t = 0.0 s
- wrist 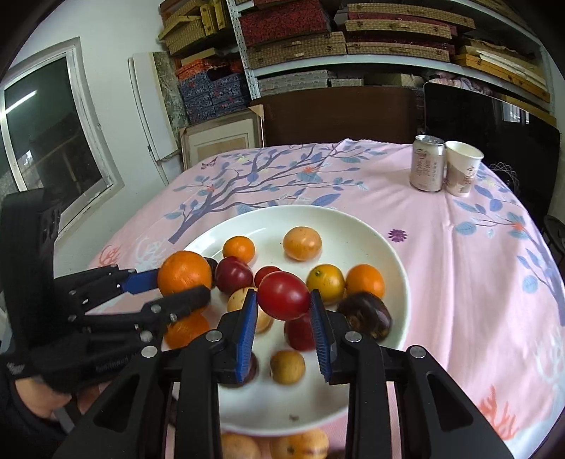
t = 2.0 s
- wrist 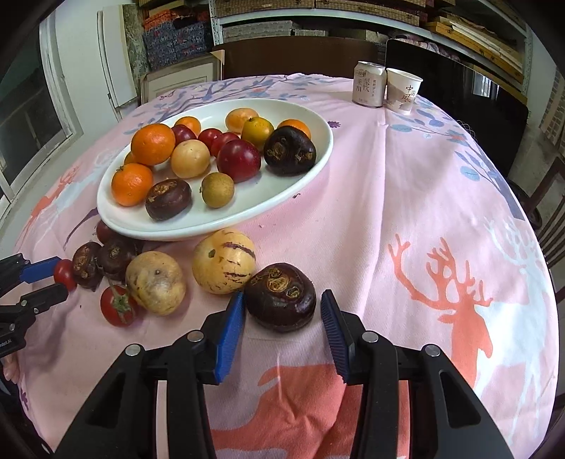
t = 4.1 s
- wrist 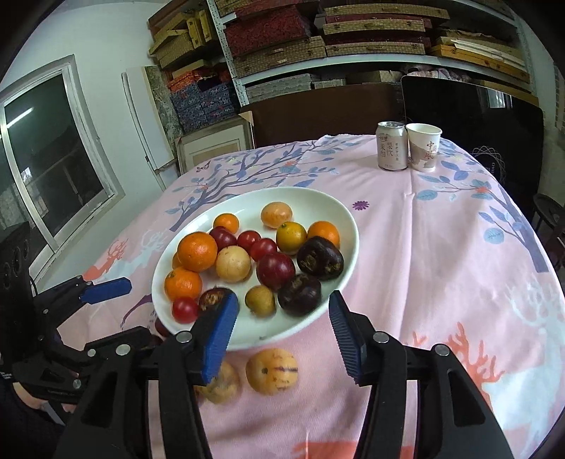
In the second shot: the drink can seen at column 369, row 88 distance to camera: 30.8 centimeters
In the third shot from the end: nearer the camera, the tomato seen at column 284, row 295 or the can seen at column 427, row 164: the tomato
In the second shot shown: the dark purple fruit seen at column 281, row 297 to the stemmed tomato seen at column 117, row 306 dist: 10.2 centimeters
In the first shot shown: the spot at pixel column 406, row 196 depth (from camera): 31.5 centimeters
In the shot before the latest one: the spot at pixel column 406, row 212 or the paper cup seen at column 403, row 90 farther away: the paper cup seen at column 403, row 90
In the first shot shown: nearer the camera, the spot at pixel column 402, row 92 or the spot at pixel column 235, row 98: the spot at pixel column 402, row 92
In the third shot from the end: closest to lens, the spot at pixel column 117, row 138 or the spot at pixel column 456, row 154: the spot at pixel column 456, row 154
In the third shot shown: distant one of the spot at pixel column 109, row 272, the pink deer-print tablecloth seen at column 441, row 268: the spot at pixel column 109, row 272
